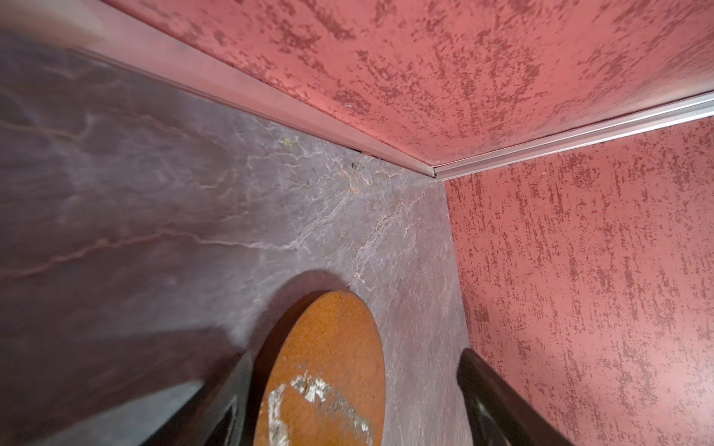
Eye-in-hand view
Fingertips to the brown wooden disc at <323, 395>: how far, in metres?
0.044 metres.
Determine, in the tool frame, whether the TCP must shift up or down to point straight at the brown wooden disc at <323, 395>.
Down.
